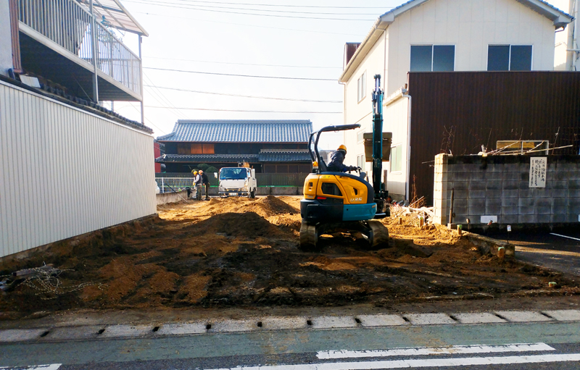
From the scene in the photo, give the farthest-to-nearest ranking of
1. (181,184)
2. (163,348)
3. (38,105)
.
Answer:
(181,184) → (38,105) → (163,348)

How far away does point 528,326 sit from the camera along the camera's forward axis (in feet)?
12.6

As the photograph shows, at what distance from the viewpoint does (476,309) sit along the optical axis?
4.35m

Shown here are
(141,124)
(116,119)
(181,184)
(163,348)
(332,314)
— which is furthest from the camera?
(181,184)

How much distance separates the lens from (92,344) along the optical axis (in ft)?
11.6

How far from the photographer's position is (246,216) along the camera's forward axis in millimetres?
11258

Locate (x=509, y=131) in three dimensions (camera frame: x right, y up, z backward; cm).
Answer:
(755, 185, -1203)

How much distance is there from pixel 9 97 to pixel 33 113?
602 mm

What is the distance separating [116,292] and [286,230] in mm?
5626

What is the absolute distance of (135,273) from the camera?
18.6 ft

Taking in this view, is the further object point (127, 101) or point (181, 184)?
point (181, 184)

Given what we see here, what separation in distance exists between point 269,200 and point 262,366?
13.5m

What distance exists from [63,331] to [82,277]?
1.85 meters

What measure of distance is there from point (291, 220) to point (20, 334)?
27.7 feet

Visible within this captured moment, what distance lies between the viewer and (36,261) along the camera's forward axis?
5.83m

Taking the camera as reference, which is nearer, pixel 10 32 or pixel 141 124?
pixel 10 32

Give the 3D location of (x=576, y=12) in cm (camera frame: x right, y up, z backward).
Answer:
(1418, 856, -1733)

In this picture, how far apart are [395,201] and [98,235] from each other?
9.93 meters

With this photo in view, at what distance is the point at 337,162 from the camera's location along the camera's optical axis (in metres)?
7.53

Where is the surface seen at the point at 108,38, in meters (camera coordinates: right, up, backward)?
(-5.30, 4.29, -10.20)

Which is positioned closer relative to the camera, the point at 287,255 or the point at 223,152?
the point at 287,255

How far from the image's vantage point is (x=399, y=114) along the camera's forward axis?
1288 centimetres

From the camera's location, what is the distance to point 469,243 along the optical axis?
7484mm
